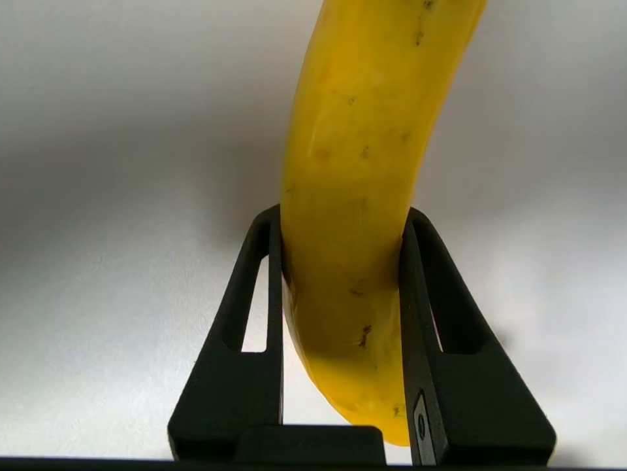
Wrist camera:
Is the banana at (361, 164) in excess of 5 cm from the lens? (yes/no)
yes
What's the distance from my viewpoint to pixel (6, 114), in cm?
about 13.3 cm
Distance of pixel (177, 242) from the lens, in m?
about 0.160 m
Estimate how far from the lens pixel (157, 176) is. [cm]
about 15.1 cm
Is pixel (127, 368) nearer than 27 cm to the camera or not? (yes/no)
yes
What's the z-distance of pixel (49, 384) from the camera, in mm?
about 166 mm
